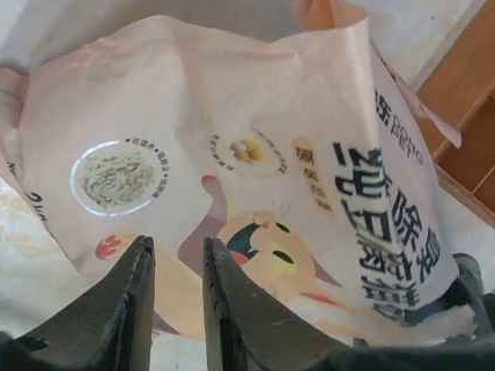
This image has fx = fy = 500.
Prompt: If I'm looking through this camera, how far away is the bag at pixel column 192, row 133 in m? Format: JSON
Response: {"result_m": 0.237}

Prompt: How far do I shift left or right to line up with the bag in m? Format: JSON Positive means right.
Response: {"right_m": 0.007}

